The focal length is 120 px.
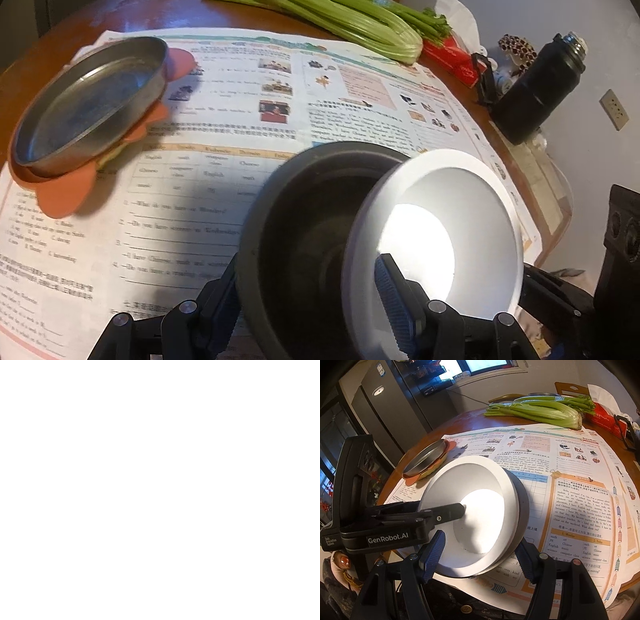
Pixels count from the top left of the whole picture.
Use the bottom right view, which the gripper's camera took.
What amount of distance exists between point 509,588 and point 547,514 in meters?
0.097

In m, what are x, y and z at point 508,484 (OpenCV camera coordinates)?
(0.021, -0.011, 0.085)

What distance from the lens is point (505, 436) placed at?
0.276 meters

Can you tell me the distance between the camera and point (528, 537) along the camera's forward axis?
0.420 feet

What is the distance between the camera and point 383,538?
6.5 cm

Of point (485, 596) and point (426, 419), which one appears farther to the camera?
point (426, 419)

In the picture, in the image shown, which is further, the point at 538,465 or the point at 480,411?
the point at 480,411

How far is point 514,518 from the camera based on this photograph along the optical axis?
3.06 inches

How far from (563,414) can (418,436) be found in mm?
1086

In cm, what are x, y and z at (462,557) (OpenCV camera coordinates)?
(-1.8, 6.0, 11.7)

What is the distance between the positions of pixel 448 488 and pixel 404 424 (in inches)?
43.74

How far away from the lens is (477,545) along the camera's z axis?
12.6 cm

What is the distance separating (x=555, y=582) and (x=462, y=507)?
0.120 metres

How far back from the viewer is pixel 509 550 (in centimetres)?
8.5

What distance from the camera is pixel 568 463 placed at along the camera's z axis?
0.166 metres

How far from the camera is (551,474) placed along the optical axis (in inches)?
6.48
